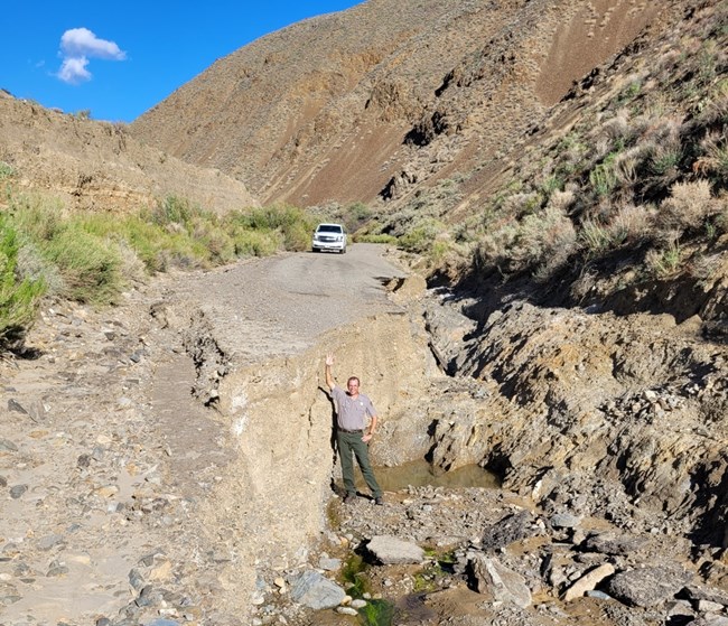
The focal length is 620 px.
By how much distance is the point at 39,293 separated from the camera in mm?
6496

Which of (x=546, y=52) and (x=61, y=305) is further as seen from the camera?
(x=546, y=52)

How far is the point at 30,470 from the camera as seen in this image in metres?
4.43

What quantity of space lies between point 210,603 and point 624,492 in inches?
169

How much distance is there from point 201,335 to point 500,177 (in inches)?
1068

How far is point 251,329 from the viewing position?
29.0 ft

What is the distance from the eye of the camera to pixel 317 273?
16.8 m

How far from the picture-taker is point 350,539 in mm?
6023

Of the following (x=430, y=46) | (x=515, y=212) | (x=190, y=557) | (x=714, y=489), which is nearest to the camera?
(x=190, y=557)

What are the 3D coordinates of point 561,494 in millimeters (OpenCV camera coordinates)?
(2068, 1898, 6527)

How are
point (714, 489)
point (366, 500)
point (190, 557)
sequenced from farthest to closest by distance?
1. point (366, 500)
2. point (714, 489)
3. point (190, 557)

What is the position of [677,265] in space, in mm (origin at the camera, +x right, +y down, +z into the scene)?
(4241, -637, 8453)

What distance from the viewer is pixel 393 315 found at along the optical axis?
36.7 ft

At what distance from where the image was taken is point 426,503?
6.86 m

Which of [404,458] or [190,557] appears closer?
[190,557]

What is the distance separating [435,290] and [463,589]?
35.2ft

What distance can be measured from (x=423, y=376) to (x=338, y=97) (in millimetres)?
72706

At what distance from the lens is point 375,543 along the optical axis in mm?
5668

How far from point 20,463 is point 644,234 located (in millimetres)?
8754

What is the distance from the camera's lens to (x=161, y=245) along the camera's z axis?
15.4m

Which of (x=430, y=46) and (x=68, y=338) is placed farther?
(x=430, y=46)

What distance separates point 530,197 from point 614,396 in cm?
1177

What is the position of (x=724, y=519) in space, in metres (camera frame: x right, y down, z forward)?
(3.01, 1.72, 5.22)
